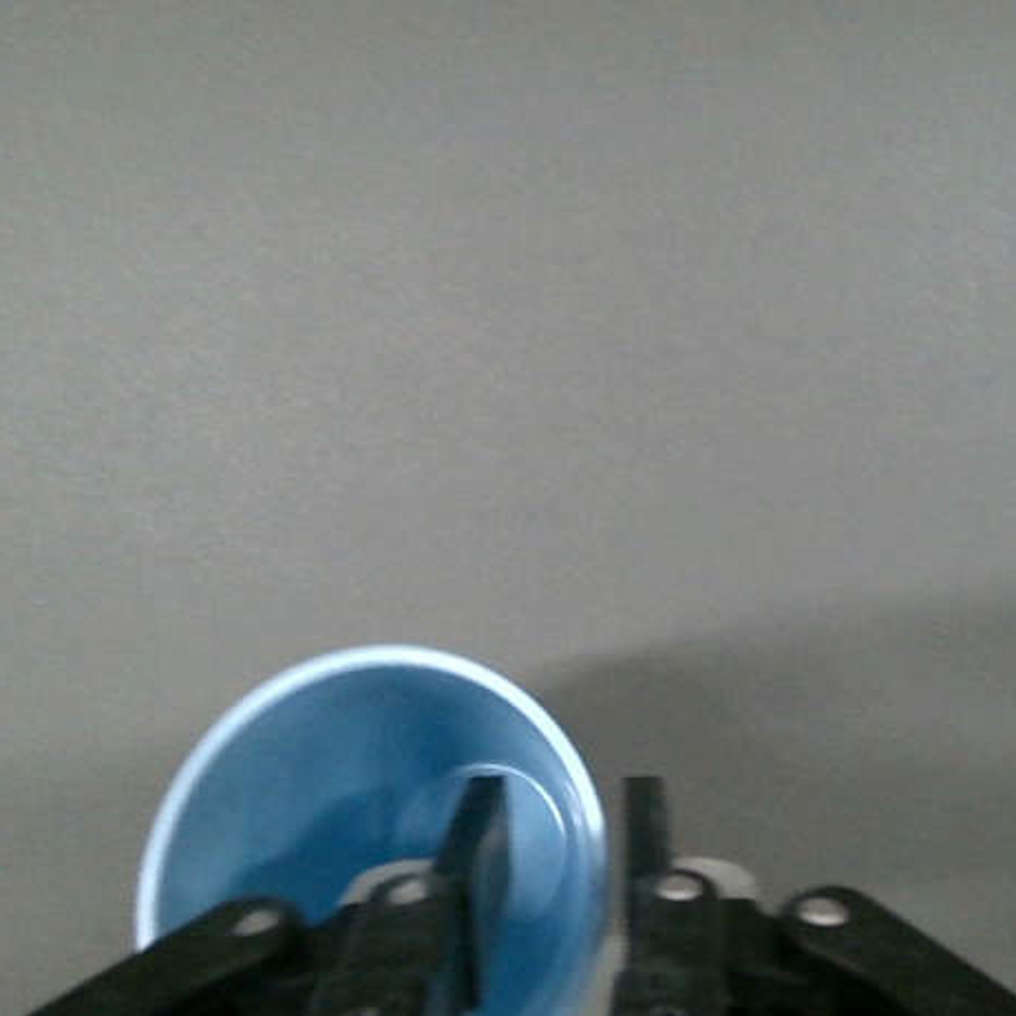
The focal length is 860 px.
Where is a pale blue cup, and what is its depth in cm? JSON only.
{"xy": [314, 796], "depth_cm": 18.5}
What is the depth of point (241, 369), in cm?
24.1
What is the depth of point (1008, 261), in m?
0.24
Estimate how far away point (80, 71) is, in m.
0.24
